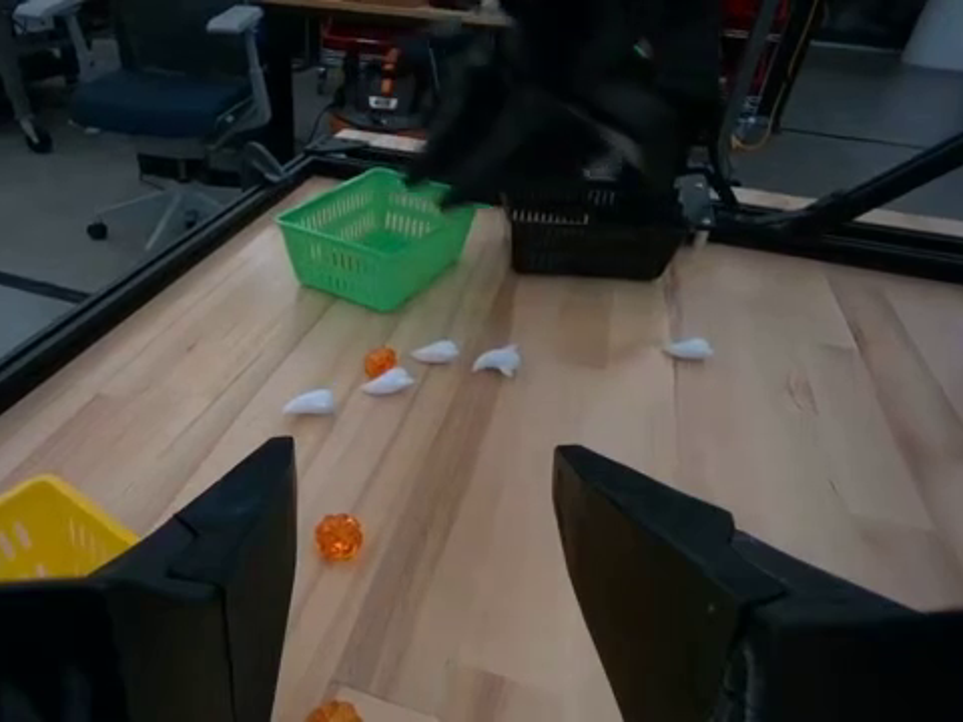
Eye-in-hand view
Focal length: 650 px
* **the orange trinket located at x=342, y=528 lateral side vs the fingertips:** left
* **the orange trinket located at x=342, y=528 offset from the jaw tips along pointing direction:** 6.8 in
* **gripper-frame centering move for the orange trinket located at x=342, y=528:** left by 1.6 in; down by 5.0 in
